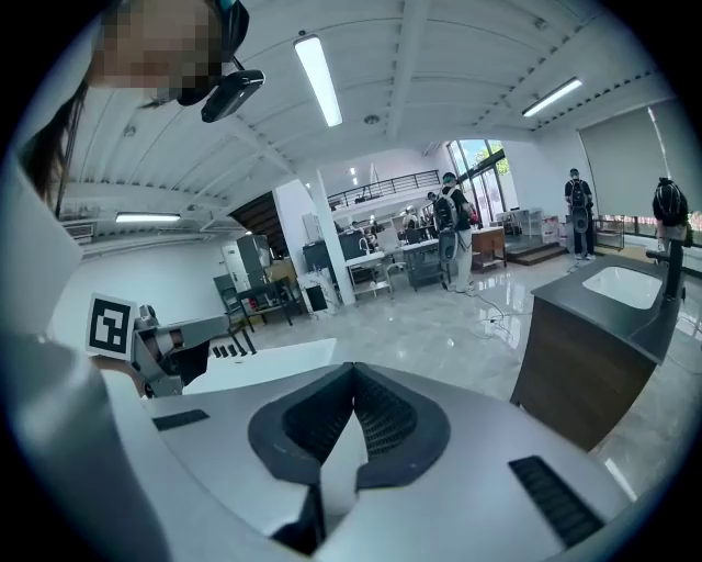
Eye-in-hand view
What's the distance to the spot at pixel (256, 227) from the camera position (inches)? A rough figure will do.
150 inches.

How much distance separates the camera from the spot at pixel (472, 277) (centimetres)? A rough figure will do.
264 centimetres.

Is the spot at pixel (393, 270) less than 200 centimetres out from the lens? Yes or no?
No.

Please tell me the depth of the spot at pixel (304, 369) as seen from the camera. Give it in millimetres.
721 millimetres.

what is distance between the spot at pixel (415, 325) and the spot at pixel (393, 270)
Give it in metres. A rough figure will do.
1.79 metres.

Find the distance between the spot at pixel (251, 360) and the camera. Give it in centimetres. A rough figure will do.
90 centimetres.

